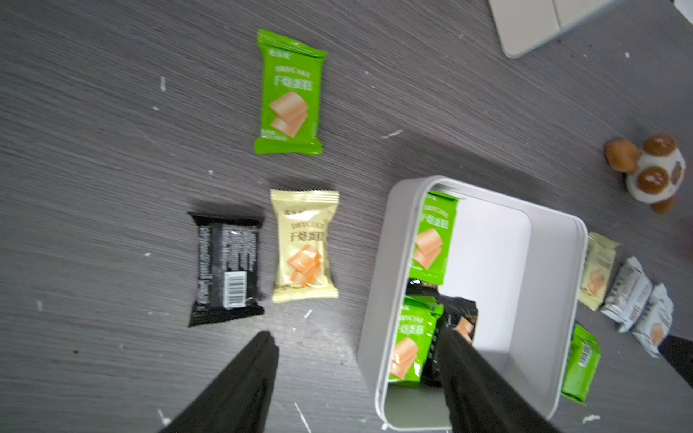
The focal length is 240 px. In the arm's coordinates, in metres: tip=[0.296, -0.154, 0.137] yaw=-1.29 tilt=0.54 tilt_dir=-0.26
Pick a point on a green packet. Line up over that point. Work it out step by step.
Green packet: at (294, 60)
Spot straight below the gripper: (309, 274)
Error right in the picture: about -0.011 m
Error up in the picture: about 0.160 m
Picture right, in the arm's axes = (cos(yaw), sin(yaw)) = (cos(-1.29), sin(-1.29)) = (0.277, -0.961)
Picture up, in the arm's axes = (-sin(yaw), cos(yaw)) = (0.961, 0.277)
Move = error right * picture right + error up * picture up = -0.011 * (0.277, -0.961) + 0.160 * (0.961, 0.277) = (0.151, 0.055) m
New position = tip + move = (0.296, -0.154) + (0.151, 0.055) = (0.447, -0.099) m
Distance to move = sqrt(0.151^2 + 0.055^2) = 0.161 m
Lined up before the move (within 0.02 m)? 0.161 >= 0.02, so no
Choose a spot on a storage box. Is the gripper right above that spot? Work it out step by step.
Storage box: at (518, 245)
Spot straight below the gripper: (309, 274)
Error right in the picture: about 0.238 m
Error up in the picture: about 0.009 m
Picture right, in the arm's axes = (cos(yaw), sin(yaw)) = (cos(-1.29), sin(-1.29)) = (0.277, -0.961)
Picture up, in the arm's axes = (-sin(yaw), cos(yaw)) = (0.961, 0.277)
Move = error right * picture right + error up * picture up = 0.238 * (0.277, -0.961) + 0.009 * (0.961, 0.277) = (0.075, -0.226) m
New position = tip + move = (0.296, -0.154) + (0.075, -0.226) = (0.371, -0.380) m
Distance to move = sqrt(0.075^2 + (-0.226)^2) = 0.238 m
Lined up (within 0.02 m)? 0.238 >= 0.02, so no
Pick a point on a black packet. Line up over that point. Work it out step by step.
Black packet: at (227, 236)
Spot straight below the gripper: (309, 274)
Error right in the picture: about -0.062 m
Error up in the picture: about 0.031 m
Picture right, in the arm's axes = (cos(yaw), sin(yaw)) = (cos(-1.29), sin(-1.29)) = (0.277, -0.961)
Picture up, in the arm's axes = (-sin(yaw), cos(yaw)) = (0.961, 0.277)
Move = error right * picture right + error up * picture up = -0.062 * (0.277, -0.961) + 0.031 * (0.961, 0.277) = (0.013, 0.068) m
New position = tip + move = (0.296, -0.154) + (0.013, 0.068) = (0.309, -0.086) m
Distance to move = sqrt(0.013^2 + 0.068^2) = 0.069 m
Lined up before the move (within 0.02 m)? 0.069 >= 0.02, so no
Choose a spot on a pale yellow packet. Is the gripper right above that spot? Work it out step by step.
Pale yellow packet: at (304, 209)
Spot straight below the gripper: (309, 274)
Error right in the picture: about -0.003 m
Error up in the picture: about 0.050 m
Picture right, in the arm's axes = (cos(yaw), sin(yaw)) = (cos(-1.29), sin(-1.29)) = (0.277, -0.961)
Picture up, in the arm's axes = (-sin(yaw), cos(yaw)) = (0.961, 0.277)
Move = error right * picture right + error up * picture up = -0.003 * (0.277, -0.961) + 0.050 * (0.961, 0.277) = (0.047, 0.017) m
New position = tip + move = (0.296, -0.154) + (0.047, 0.017) = (0.343, -0.137) m
Distance to move = sqrt(0.047^2 + 0.017^2) = 0.050 m
Lined up (within 0.02 m)? 0.050 >= 0.02, so no
